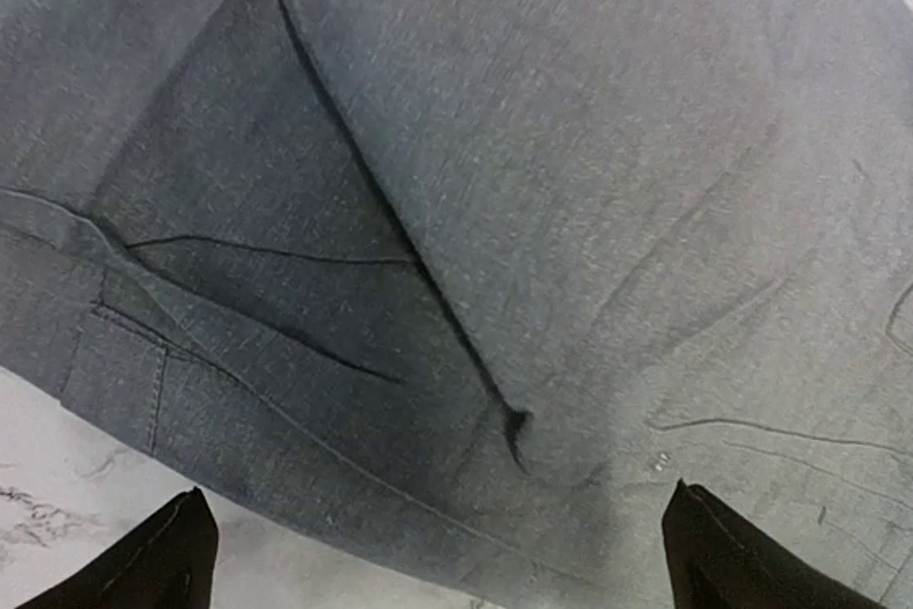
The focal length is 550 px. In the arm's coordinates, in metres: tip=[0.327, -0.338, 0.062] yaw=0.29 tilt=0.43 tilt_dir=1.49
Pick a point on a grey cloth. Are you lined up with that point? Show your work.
Grey cloth: pixel (454, 196)
Where the gripper would land: (415, 451)
Gap right in the picture ≈ 0.013 m
Gap up in the picture ≈ 0.063 m
Picture right, in the arm's axes = (cos(yaw), sin(yaw)) = (cos(0.29), sin(0.29)) = (0.958, 0.286)
Picture up, in the arm's axes = (-sin(yaw), cos(yaw)) = (-0.286, 0.958)
Move = gap right × picture right + gap up × picture up = 0.013 × (0.958, 0.286) + 0.063 × (-0.286, 0.958) = (-0.006, 0.064) m
Target = tip + move = (0.327, -0.338) + (-0.006, 0.064) = (0.321, -0.274) m
Distance to move = √((-0.006)² + 0.064²) = 0.064 m
Lined up (within 0.02 m)? 0.064 ≥ 0.02, so no
